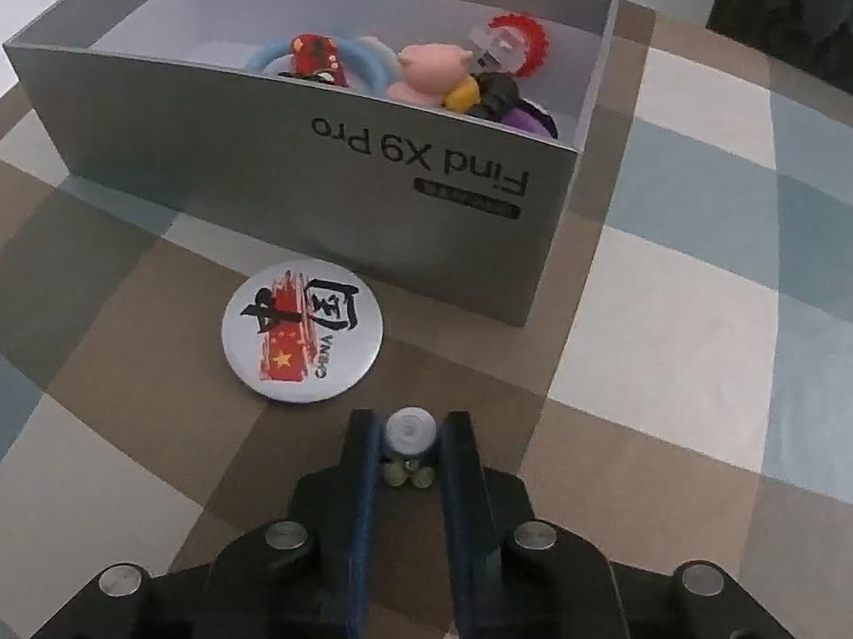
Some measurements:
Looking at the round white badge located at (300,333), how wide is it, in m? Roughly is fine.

0.04 metres

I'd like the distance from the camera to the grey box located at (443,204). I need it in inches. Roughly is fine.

5 inches

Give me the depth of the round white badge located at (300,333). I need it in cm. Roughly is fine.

14 centimetres

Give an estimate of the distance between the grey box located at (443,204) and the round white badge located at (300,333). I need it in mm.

50 millimetres

